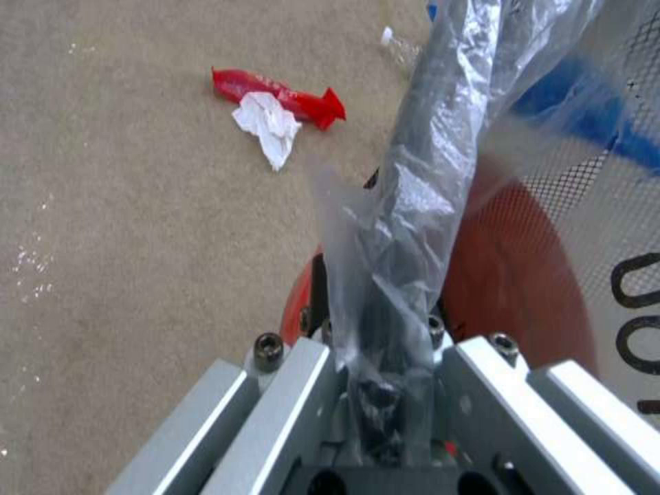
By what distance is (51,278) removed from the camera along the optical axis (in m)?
0.37

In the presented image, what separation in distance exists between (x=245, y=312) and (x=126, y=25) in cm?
41.6

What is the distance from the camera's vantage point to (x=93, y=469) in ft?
1.04

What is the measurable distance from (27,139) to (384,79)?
25.31 inches

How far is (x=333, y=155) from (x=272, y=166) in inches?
4.87

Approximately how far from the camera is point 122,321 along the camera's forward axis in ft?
1.24

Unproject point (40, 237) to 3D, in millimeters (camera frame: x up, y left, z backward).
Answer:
(5, 324, -378)

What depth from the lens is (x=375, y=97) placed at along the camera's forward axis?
0.73 metres

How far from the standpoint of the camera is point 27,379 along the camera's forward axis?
0.33 m

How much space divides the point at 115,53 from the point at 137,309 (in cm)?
32.4

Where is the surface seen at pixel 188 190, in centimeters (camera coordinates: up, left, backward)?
(5.6, 19.5, -47.0)

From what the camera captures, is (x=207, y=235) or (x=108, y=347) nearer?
(x=108, y=347)

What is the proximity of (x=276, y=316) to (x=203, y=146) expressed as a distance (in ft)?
0.74

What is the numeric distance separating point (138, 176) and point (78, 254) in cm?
10.6

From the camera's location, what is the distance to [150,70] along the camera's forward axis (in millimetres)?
527

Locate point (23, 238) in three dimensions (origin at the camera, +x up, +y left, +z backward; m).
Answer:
(0.005, 0.336, -0.370)

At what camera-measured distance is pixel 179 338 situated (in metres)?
0.39

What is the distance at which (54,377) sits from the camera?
335 mm

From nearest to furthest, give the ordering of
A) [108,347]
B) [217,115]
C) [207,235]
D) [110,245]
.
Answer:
1. [108,347]
2. [110,245]
3. [207,235]
4. [217,115]

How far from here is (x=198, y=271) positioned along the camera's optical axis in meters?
0.43

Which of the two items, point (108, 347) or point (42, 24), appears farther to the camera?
point (42, 24)

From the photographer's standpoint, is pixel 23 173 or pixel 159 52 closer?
pixel 23 173

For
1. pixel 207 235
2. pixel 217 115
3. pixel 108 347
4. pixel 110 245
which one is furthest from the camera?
pixel 217 115
